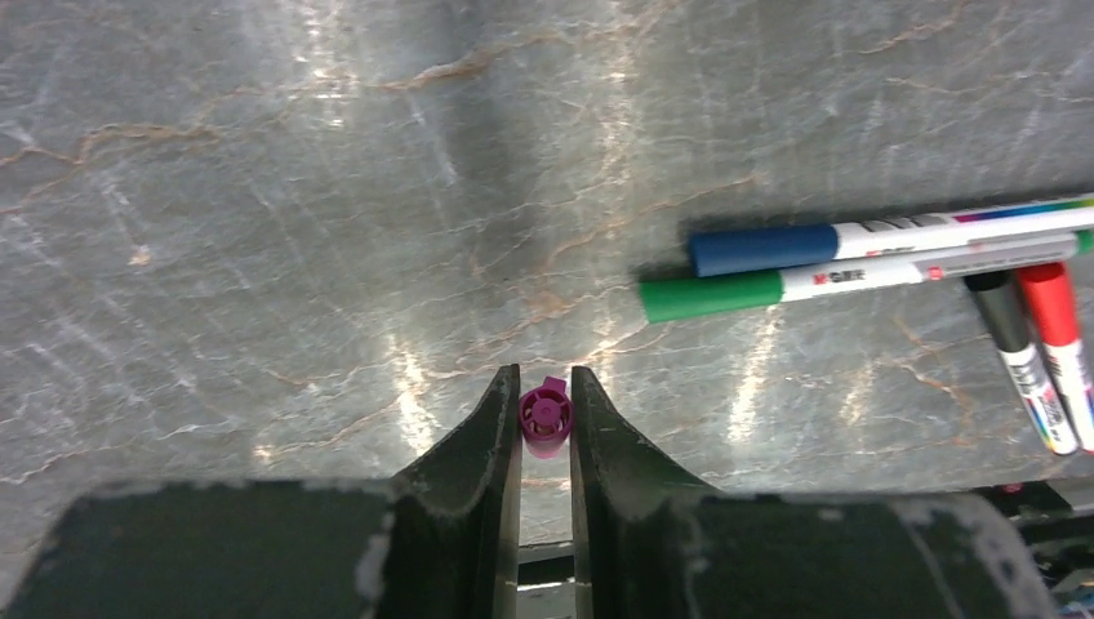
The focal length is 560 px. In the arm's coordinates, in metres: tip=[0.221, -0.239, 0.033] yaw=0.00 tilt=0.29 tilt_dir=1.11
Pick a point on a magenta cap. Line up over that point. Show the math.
Magenta cap: pixel (545, 402)
Going straight down, the gripper lands at: (538, 323)
Gap right in the image ≈ -0.002 m
Gap up in the image ≈ 0.010 m (as if seen from straight overhead; perspective puts the point's pixel below the landing spot)
Image right, in the arm's axes = (cos(yaw), sin(yaw)) = (cos(0.00), sin(0.00)) = (1.000, 0.000)
Image up, in the arm's axes = (-sin(yaw), cos(yaw)) = (0.000, 1.000)
Move = gap right × image right + gap up × image up = -0.002 × (1.000, 0.000) + 0.010 × (0.000, 1.000) = (-0.002, 0.010) m
Goal = tip + move = (0.221, -0.239) + (-0.002, 0.010) = (0.219, -0.229) m
Distance to move = √((-0.002)² + 0.010²) = 0.010 m
Lined up already (within 0.02 m)? 0.010 < 0.02, so yes
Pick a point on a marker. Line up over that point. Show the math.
Marker: pixel (791, 245)
Going straight down, the gripper lands at: (538, 323)
Gap right in the image ≈ 0.069 m
Gap up in the image ≈ 0.028 m
Image right, in the arm's axes = (cos(yaw), sin(yaw)) = (cos(0.00), sin(0.00)) = (1.000, 0.000)
Image up, in the arm's axes = (-sin(yaw), cos(yaw)) = (0.000, 1.000)
Move = gap right × image right + gap up × image up = 0.069 × (1.000, 0.000) + 0.028 × (0.000, 1.000) = (0.069, 0.028) m
Goal = tip + move = (0.221, -0.239) + (0.069, 0.028) = (0.290, -0.211) m
Distance to move = √(0.069² + 0.028²) = 0.074 m
Lined up already (within 0.02 m)? 0.074 ≥ 0.02, so no
